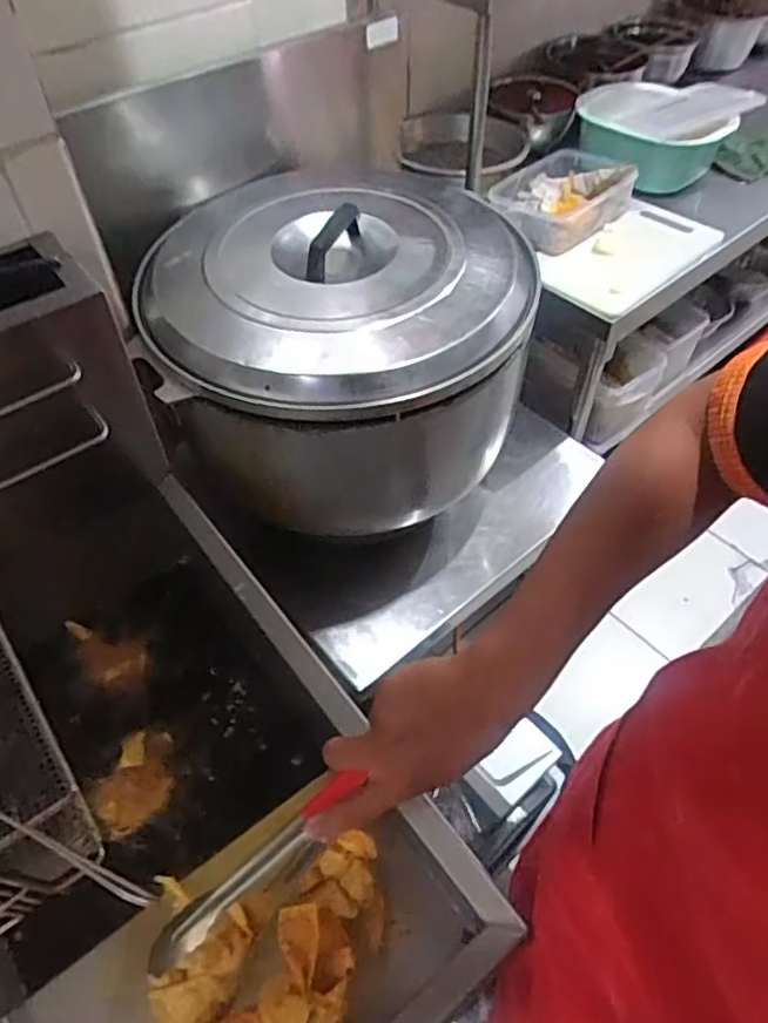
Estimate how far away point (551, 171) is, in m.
1.15
